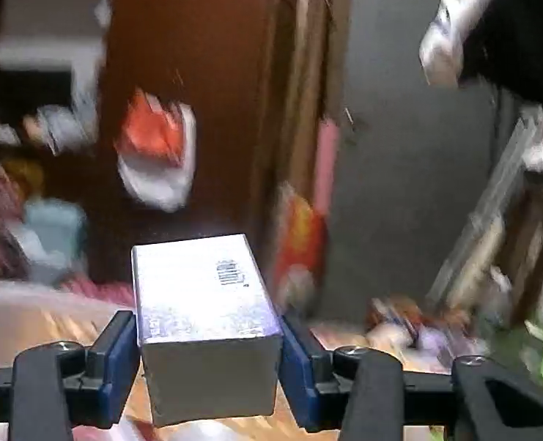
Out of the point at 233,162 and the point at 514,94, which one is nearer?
the point at 514,94

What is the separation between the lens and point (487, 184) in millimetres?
2522

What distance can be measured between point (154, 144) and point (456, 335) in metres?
1.514

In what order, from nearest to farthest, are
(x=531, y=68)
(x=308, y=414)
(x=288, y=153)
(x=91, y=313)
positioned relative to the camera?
(x=308, y=414), (x=91, y=313), (x=531, y=68), (x=288, y=153)

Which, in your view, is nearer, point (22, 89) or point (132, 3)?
point (132, 3)

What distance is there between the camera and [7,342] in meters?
0.338

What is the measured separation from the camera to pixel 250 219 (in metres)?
2.461

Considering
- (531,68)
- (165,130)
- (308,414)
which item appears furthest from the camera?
(165,130)

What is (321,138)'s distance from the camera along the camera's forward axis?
2.679 m

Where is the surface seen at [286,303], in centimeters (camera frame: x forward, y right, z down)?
(255.2, 7.5, 38.9)

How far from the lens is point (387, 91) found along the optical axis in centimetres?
252.8

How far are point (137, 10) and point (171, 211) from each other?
37.64 inches

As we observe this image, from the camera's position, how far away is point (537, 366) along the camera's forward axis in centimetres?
72.6

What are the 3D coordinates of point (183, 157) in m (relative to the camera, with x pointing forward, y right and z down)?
(2.356, -0.382, -0.276)

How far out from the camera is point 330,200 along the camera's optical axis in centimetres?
266.4

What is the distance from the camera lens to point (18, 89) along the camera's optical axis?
2.832m

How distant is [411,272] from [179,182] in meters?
1.195

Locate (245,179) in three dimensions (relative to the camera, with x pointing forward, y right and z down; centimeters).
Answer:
(238.3, -11.5, -18.0)

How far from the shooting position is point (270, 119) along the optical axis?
245.7 centimetres

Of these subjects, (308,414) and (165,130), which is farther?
(165,130)

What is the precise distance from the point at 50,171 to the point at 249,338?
2706 mm

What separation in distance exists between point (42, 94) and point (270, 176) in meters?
1.368

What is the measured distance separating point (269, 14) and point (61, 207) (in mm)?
1331
